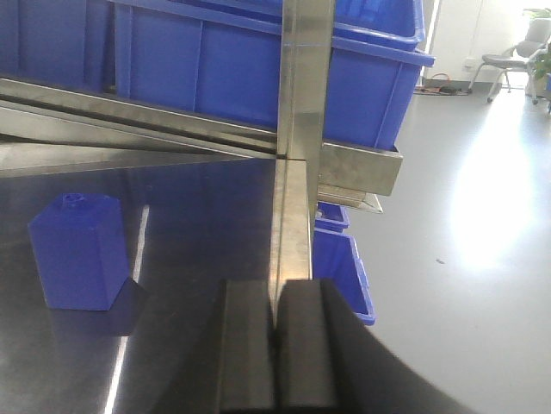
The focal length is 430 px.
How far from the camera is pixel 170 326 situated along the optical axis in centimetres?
30.8

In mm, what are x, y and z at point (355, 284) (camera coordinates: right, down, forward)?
(220, 250, 1171)

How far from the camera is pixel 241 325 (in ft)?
0.31

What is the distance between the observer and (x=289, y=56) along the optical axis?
65.0cm

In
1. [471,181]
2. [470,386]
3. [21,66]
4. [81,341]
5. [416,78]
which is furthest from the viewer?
[471,181]

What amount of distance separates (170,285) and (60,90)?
19.03 inches

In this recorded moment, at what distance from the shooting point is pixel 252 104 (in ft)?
2.47

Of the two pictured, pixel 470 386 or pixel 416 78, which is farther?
pixel 470 386

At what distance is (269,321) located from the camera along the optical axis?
10.1 cm

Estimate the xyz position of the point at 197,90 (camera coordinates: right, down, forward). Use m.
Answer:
(-0.135, -0.179, 0.744)

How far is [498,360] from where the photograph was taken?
4.942 feet

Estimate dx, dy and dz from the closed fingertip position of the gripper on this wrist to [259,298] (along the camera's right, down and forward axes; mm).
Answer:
(-4, -5, -18)

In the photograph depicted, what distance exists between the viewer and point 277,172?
610 mm

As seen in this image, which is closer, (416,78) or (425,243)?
(416,78)

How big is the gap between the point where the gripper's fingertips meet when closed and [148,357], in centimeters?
19.7

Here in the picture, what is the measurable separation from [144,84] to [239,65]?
0.557 feet

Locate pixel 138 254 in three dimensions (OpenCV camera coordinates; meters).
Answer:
(-0.125, 0.057, 0.393)

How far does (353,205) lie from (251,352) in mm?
667

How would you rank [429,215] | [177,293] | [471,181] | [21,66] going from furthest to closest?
[471,181]
[429,215]
[21,66]
[177,293]

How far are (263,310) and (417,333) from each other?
5.450ft

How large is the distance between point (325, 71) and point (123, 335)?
0.49 m

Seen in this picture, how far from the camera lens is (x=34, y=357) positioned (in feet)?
0.91

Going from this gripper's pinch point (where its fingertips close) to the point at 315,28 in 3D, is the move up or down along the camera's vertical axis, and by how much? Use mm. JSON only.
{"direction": "up", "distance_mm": 271}

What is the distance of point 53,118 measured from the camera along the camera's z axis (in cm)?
66.2

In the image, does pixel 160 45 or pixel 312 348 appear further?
pixel 160 45

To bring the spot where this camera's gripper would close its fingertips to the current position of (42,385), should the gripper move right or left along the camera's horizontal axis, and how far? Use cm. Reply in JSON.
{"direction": "left", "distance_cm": 14.0}

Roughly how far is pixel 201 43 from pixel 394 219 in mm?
2022
